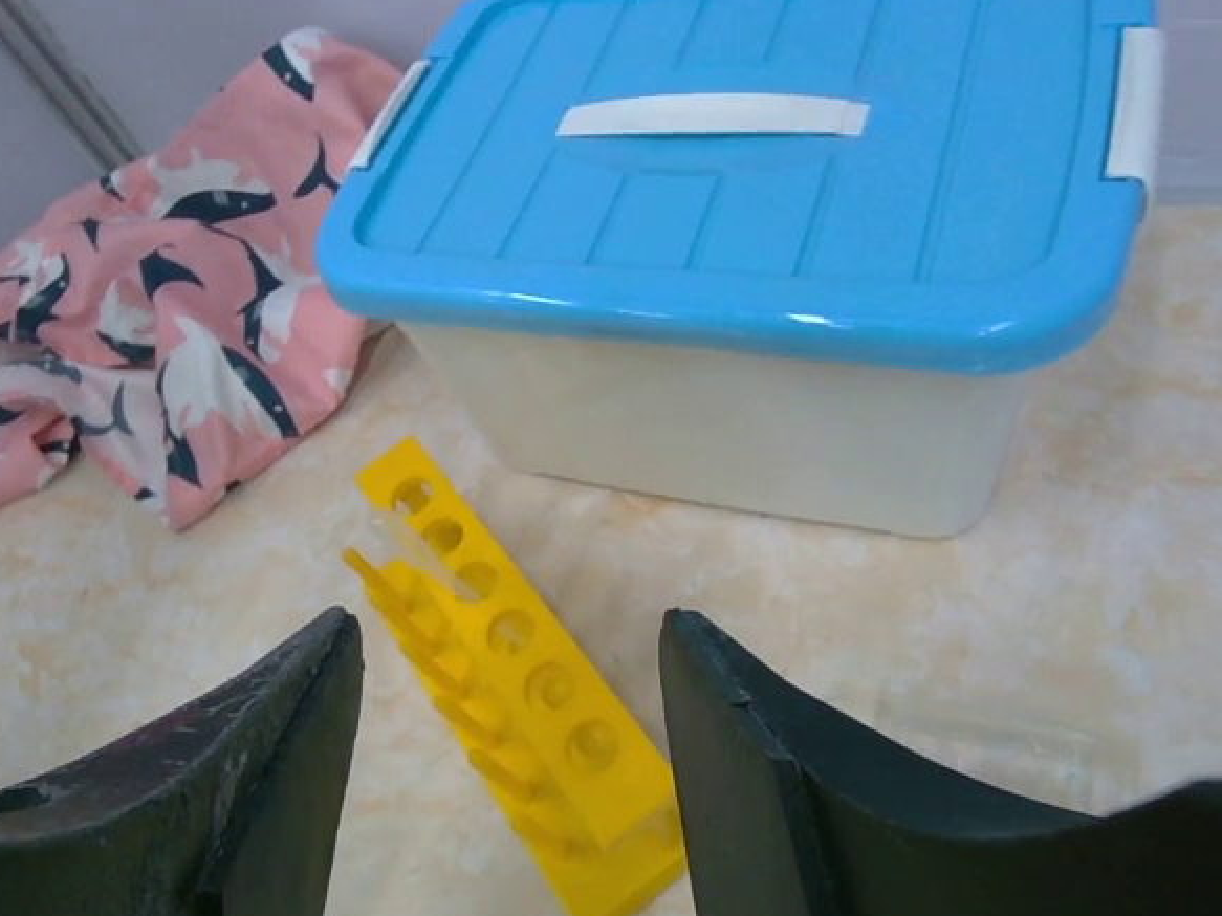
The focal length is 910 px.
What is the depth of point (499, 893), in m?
0.427
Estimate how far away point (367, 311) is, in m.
0.403
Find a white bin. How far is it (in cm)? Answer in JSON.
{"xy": [732, 233], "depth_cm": 35.2}
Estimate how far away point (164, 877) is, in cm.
6.7
